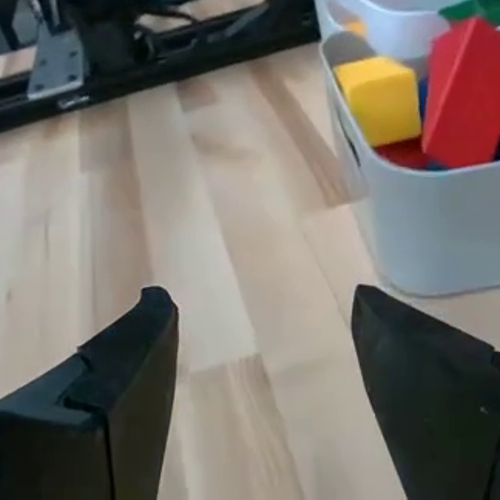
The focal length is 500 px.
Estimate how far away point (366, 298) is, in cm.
10.0
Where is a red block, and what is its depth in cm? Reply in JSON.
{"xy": [477, 57], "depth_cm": 19.4}
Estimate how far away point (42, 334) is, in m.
0.27
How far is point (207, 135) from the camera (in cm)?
37.8
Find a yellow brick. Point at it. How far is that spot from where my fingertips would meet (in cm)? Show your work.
Where the fingertips would meet: pixel (265, 314), depth ≈ 11.0 cm
Yellow brick: pixel (377, 81), depth ≈ 22.3 cm
Forward = object depth - fingertip depth = 22.3 - 11.0 = 11.3 cm
Right of the fingertips ≈ 6.1 cm
Down from the fingertips ≈ -8.4 cm
Distance = √(forward² + right² + down²) = √(11.3² + 6.1² + (-8.4)²) = 15.3 cm
